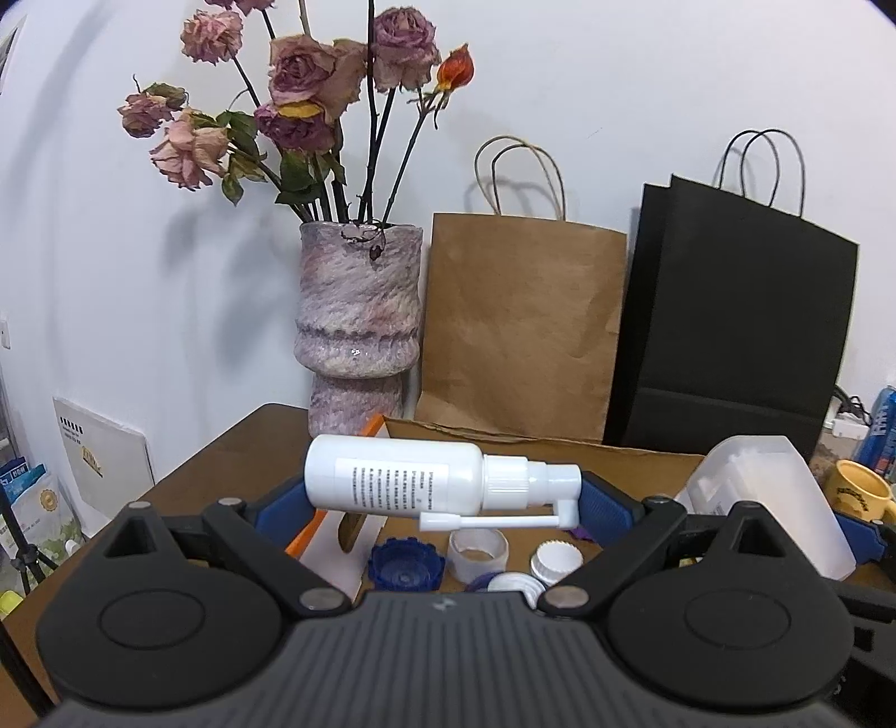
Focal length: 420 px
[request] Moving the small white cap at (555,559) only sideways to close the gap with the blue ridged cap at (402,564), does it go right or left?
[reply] Left.
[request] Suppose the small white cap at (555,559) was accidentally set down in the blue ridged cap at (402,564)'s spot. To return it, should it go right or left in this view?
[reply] Right.
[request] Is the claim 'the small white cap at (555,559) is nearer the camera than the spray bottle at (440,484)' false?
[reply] Yes.
